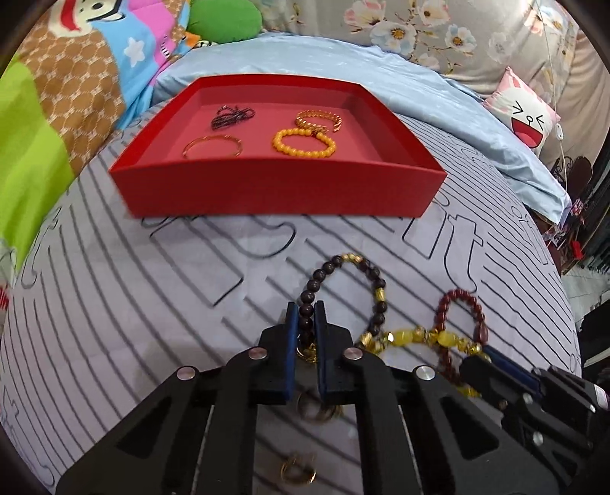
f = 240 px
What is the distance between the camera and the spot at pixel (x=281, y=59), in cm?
38.1 cm
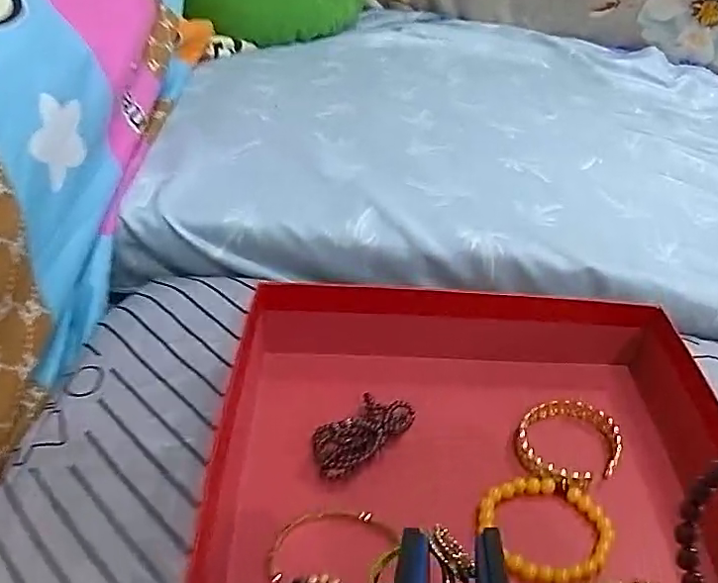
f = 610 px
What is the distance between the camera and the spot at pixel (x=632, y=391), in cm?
33.7 cm
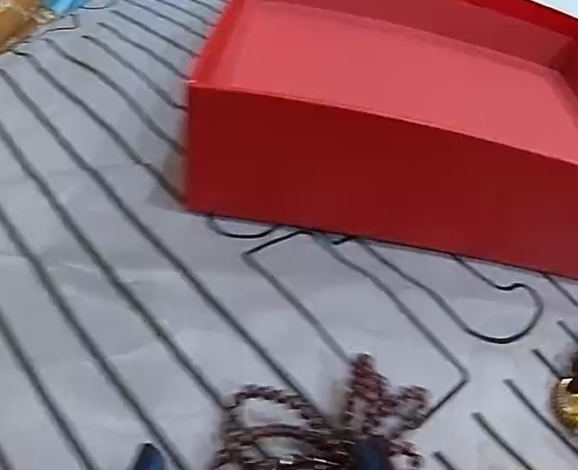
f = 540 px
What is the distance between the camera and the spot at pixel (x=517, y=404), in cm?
14.6 cm
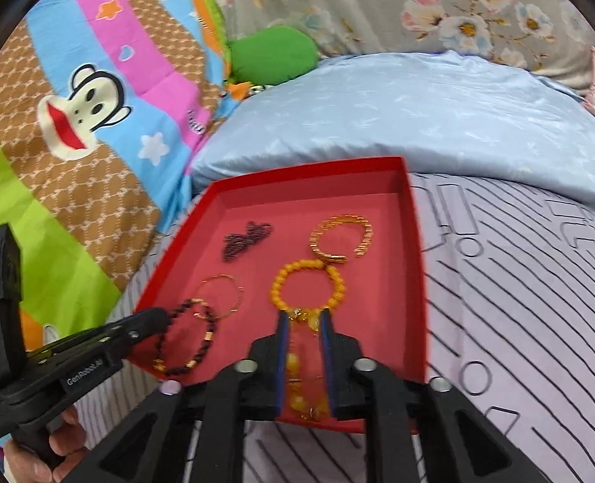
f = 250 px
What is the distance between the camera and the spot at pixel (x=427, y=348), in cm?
10.3 cm
